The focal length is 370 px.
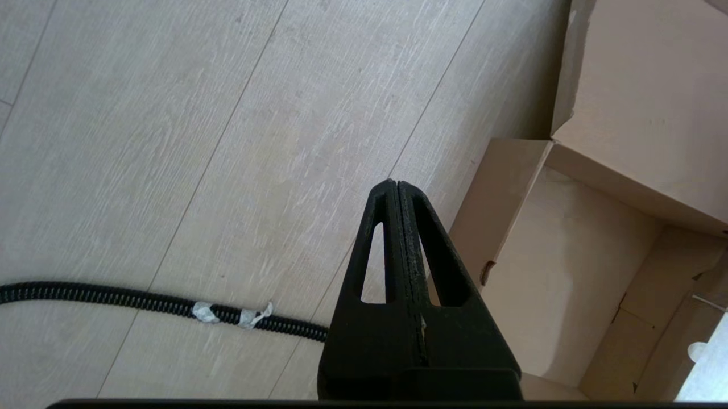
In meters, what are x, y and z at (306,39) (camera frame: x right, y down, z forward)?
(-0.066, -0.199, 0.427)

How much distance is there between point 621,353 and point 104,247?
71.6 centimetres

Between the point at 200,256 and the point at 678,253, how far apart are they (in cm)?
65.3

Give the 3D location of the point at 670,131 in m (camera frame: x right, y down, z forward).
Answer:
(0.345, -0.088, 0.407)

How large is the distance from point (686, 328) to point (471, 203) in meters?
0.324

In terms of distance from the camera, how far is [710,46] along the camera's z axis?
1.434 feet

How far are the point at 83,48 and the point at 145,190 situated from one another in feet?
0.537

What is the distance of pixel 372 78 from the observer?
44.8 cm

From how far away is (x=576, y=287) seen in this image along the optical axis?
541 millimetres

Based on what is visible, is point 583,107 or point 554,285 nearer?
point 583,107

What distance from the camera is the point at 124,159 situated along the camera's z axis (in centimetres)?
42.2

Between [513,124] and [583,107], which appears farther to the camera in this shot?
[513,124]

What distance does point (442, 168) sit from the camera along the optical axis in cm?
48.5

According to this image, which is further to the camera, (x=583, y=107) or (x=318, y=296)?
(x=318, y=296)

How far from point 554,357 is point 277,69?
0.568 metres

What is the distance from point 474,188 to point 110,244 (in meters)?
0.456

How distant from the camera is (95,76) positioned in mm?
401

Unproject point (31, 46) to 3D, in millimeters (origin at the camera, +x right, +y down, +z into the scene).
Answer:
(-351, -173, 385)

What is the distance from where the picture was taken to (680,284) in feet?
1.631

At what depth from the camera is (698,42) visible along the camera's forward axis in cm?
43.1

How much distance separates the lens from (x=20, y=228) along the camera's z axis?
41.9 cm
